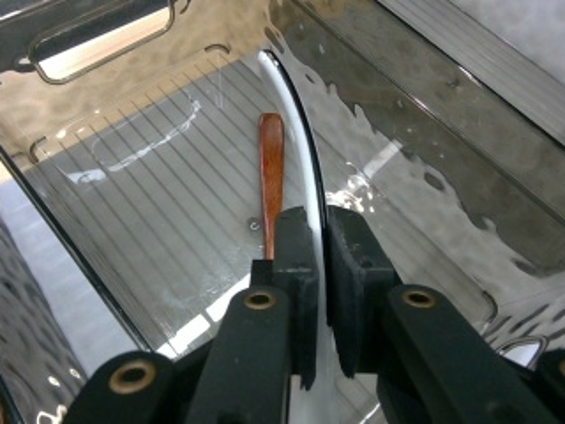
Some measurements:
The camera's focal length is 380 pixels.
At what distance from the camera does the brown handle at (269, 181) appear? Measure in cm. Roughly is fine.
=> The range from the camera to the brown handle at (269, 181) is 23 cm.
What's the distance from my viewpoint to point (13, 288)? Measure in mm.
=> The estimated depth of point (13, 288) from the camera is 164 mm.
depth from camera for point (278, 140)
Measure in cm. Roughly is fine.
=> Along the camera's viewing axis, point (278, 140) is 24 cm out.
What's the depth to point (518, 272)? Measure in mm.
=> From the viewpoint of this photo, point (518, 272) is 187 mm away.
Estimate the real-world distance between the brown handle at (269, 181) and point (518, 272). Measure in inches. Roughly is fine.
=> In the real scene, the brown handle at (269, 181) and point (518, 272) are separated by 5 in, point to point.
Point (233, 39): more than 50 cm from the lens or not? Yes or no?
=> No.
